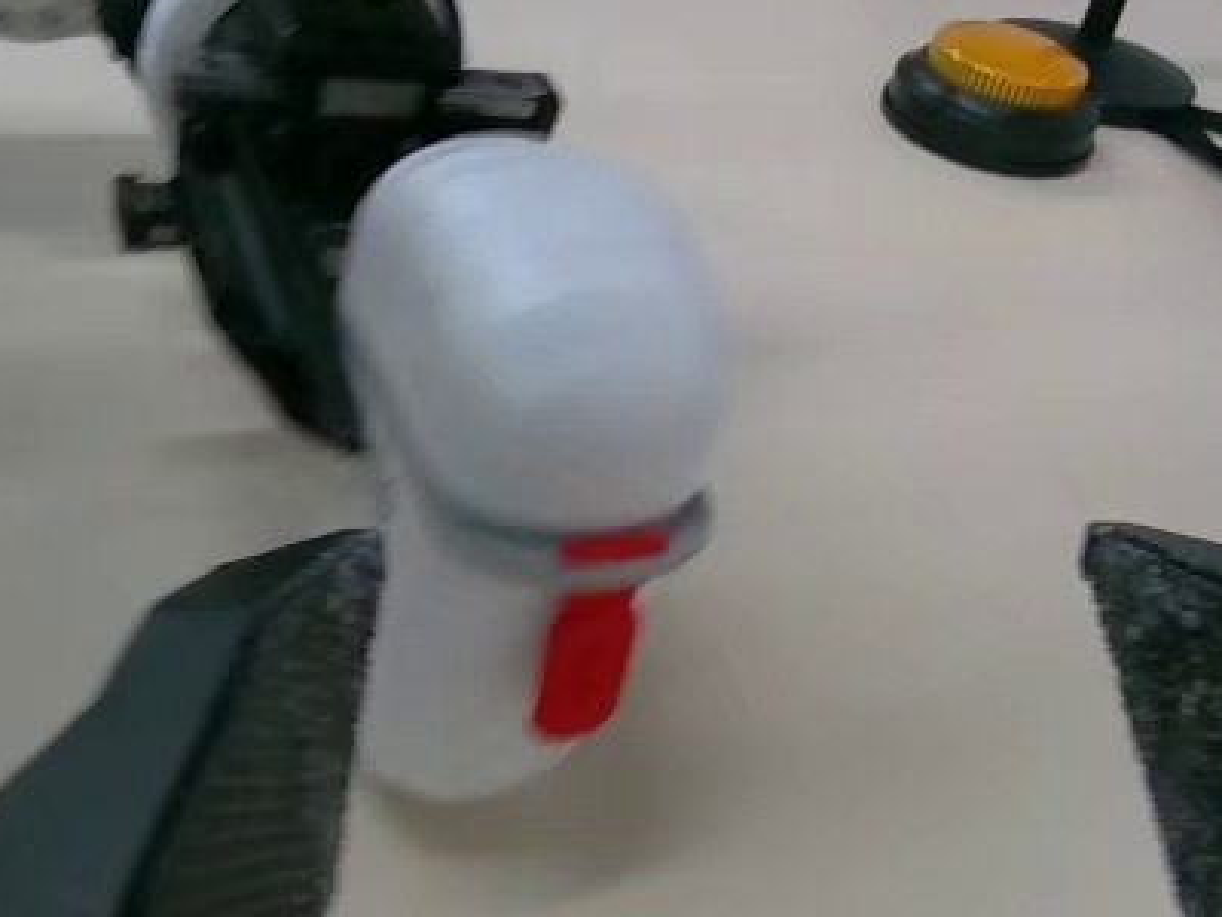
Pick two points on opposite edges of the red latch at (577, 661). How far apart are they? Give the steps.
Real size ≈ 1.3 cm
Edge pixels: (541, 656), (628, 670)
Size in pixels = √((628 − 541)² + (670 − 656)²) = 88 px
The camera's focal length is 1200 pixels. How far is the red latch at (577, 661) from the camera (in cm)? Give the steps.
Distance = focal length × real size / size in pixels = 1200 × 1.3 / 88 = 17.7 cm
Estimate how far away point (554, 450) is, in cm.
13.9
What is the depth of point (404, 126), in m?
0.222
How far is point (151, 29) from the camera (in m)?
0.229
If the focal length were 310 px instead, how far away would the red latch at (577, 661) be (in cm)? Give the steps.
Distance = focal length × real size / size in pixels = 310 × 1.3 / 88 = 4.6 cm
